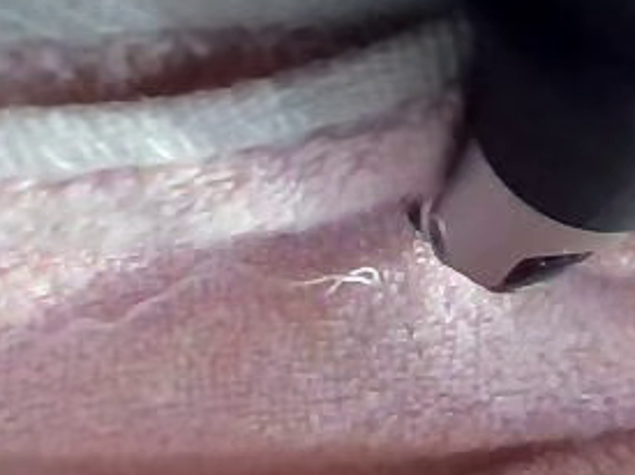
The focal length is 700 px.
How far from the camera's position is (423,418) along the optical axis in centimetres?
11.2

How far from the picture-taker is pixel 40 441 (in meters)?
0.140

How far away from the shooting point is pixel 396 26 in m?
0.091

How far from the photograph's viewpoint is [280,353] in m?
0.118

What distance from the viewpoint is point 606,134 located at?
0.069 metres

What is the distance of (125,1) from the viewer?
98 millimetres

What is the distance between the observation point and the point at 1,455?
144 mm

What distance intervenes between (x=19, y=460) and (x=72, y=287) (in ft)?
0.125

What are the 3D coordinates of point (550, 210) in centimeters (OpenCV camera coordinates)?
(2.7, -0.3, 7.9)

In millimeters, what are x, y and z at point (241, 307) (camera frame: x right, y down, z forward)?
(-11, 11, 118)

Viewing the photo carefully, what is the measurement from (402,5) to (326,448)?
7.1 centimetres

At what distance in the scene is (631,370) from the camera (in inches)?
3.92

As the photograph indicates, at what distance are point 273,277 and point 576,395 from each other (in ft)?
0.162

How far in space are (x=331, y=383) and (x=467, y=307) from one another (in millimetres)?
25

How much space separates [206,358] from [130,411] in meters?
0.018

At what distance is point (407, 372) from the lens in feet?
0.369

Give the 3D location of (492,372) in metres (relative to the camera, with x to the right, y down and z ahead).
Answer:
(0.027, 0.021, 0.108)
